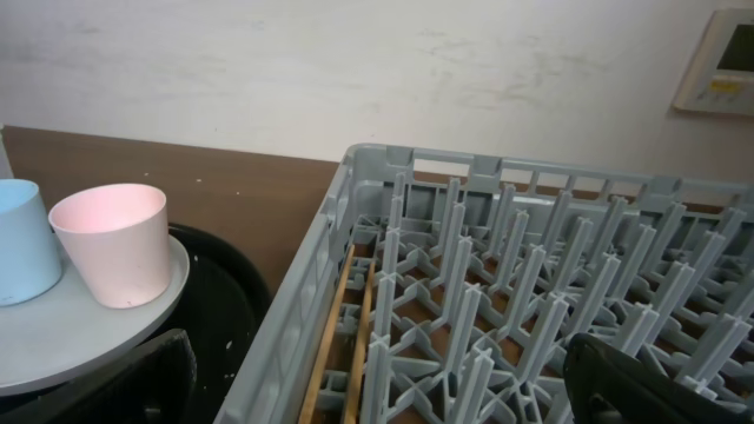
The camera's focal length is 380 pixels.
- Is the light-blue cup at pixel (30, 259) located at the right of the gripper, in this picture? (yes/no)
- no
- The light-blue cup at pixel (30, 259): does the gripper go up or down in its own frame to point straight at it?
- Move down.
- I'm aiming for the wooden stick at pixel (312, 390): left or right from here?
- Left, that's it.
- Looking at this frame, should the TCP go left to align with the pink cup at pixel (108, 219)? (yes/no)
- yes
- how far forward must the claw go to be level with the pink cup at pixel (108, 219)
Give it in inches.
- Around 8.5 in to go.
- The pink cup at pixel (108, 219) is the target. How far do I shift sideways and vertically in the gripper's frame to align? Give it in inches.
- Go 8.9 in left and 2.7 in down.
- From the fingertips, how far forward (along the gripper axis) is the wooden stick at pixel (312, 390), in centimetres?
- 10.5 cm along the approach axis.
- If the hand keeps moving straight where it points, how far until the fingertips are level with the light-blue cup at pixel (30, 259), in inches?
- 7.4 in forward.
